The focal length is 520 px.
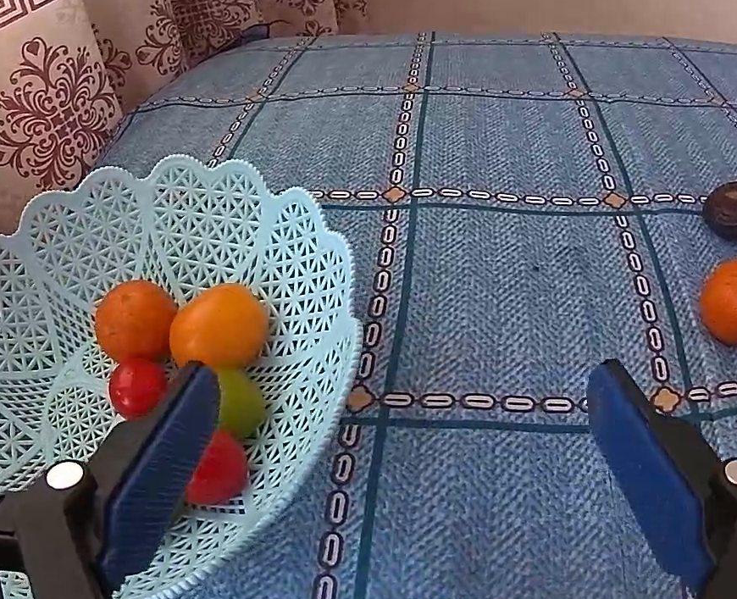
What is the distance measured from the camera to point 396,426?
0.196 metres

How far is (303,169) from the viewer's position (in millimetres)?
312

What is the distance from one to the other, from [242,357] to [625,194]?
0.222 m

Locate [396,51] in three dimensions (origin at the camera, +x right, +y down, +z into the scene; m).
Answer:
(0.024, -0.227, 0.442)

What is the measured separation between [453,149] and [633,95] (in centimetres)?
17.0

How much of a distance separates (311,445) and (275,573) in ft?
0.198

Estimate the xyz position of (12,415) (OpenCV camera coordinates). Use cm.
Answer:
(-16.7, 6.0, 20.1)

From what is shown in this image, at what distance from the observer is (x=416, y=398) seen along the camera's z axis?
0.203m

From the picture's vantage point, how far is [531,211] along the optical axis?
270 mm

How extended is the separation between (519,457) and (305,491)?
0.079 metres

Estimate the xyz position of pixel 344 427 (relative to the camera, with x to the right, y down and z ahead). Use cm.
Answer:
(-1.0, 5.0, 19.8)

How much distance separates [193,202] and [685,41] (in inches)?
19.66

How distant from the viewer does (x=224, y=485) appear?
0.165 metres

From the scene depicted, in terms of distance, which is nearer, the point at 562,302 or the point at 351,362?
the point at 351,362

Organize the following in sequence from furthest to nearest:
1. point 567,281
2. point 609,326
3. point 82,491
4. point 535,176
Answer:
point 535,176
point 567,281
point 609,326
point 82,491

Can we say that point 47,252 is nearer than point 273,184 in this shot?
Yes

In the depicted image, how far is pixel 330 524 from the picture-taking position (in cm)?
17.3

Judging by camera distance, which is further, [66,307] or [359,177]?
[359,177]

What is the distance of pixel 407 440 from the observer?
192 millimetres

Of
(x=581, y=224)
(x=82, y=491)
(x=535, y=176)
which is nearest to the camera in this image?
(x=82, y=491)

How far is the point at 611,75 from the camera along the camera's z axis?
0.370m

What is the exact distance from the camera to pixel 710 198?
0.239 meters

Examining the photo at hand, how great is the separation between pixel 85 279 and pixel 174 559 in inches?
6.32
